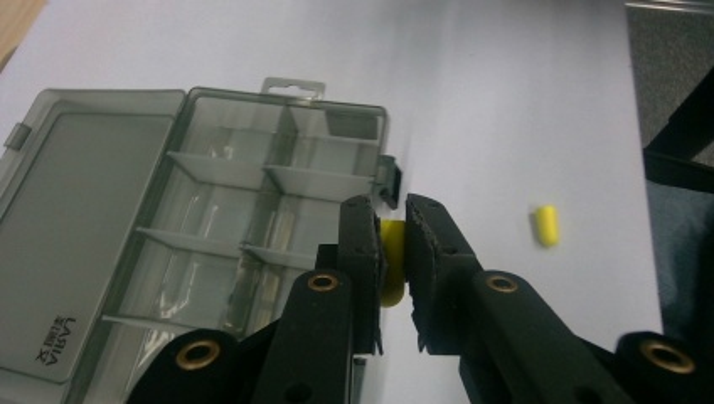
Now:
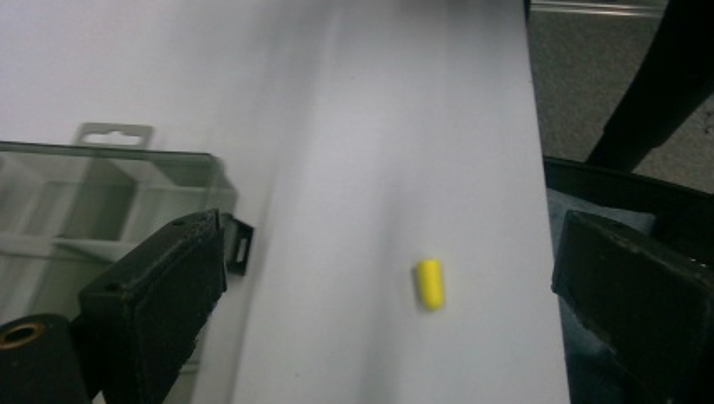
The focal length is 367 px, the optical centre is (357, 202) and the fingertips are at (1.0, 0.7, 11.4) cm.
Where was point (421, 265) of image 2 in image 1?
[540, 211]
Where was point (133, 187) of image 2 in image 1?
[296, 134]
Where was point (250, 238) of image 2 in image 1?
[400, 179]
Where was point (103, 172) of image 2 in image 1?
[285, 117]
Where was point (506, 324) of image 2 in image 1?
[608, 260]
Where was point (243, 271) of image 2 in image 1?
[395, 207]
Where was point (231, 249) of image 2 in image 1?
[392, 186]
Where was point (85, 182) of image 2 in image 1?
[279, 123]
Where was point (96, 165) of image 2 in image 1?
[284, 111]
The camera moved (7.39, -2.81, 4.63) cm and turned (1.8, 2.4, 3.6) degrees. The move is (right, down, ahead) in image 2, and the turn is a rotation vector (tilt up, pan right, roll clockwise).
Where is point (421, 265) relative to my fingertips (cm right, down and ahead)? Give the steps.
Match in image 1: (540, 211)
Lens distortion: small
Without the rotation = (540, 211) rotated by (-1.8, -2.4, -3.6) degrees = (522, 211)
Disparity in x = 522 - 421 = 101 px
Pixels from centre = 522 - 357 = 165 px
Depth = (focal length * move right - pixels from centre * move ahead) / disparity = (367 * 7.39 - 165 * 4.63) / 101 = (2712.13 - 763.95) / 101 = 1948.18 / 101 = 19.3 cm
Right of the camera = (x - centre x) * depth / focal length = (421 - 357) * 19.3 / 367 = 3.4 cm
Down from the camera = (y - centre y) * depth / focal length = (265 - 202) * 19.3 / 367 = 3.3 cm
From the fingertips = (right, down, depth) - fingertips = (3.4, 3.3, 19.3) - (1.0, 0.7, 11.4) = (2.4, 2.6, 7.9) cm
Between the fingers? no
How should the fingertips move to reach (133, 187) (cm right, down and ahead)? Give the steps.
Match in image 1: (296, 134)
Lens distortion: small
Without the rotation = (296, 134) rotated by (-1.8, -2.4, -3.6) degrees = (277, 150)
Disparity in x = 277 - 133 = 144 px
Pixels from centre = 277 - 357 = -80 px
Depth = (focal length * move right - pixels from centre * move ahead) / disparity = (367 * 7.39 - (-80) * 4.63) / 144 = (2712.13 - (-370.4)) / 144 = 3082.53 / 144 = 21.4 cm
Right of the camera = (x - centre x) * depth / focal length = (133 - 357) * 21.4 / 367 = -13.1 cm
Down from the camera = (y - centre y) * depth / focal length = (187 - 202) * 21.4 / 367 = -0.9 cm
From the fingertips = (right, down, depth) - fingertips = (-13.1, -0.9, 21.4) - (1.0, 0.7, 11.4) = (-14.1, -1.6, 10.0) cm
Between the fingers? no
